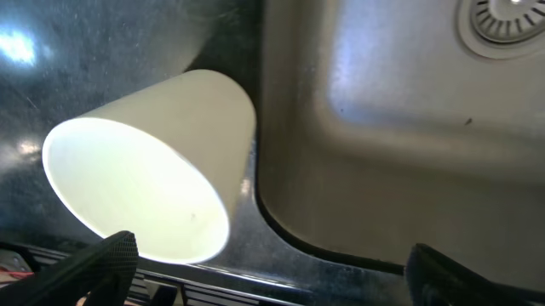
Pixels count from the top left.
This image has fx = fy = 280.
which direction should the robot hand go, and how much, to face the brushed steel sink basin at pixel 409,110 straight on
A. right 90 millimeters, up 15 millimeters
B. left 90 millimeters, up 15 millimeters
A. right 90 millimeters, up 15 millimeters
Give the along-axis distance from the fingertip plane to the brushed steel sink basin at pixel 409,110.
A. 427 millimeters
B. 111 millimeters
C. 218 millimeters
B. 111 millimeters
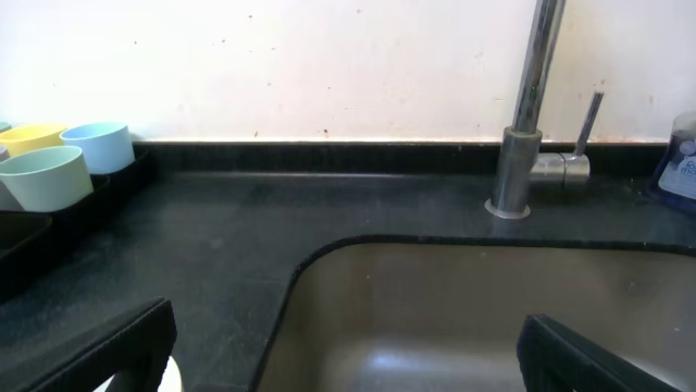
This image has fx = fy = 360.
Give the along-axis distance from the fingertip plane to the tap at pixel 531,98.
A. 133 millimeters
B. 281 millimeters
B. 281 millimeters
